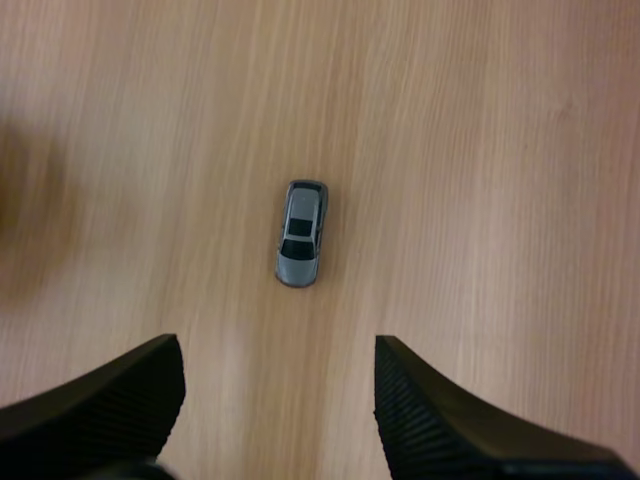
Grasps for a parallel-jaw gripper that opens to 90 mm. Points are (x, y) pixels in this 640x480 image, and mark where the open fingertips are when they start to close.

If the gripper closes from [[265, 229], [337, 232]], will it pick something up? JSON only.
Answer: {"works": true}

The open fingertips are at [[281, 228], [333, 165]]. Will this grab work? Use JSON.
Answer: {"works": false, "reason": "finger_hits_object"}

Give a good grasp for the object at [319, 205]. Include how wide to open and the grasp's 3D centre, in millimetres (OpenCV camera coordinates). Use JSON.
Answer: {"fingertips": [[265, 227], [338, 239]], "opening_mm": 47, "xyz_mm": [-13, -7, 251]}

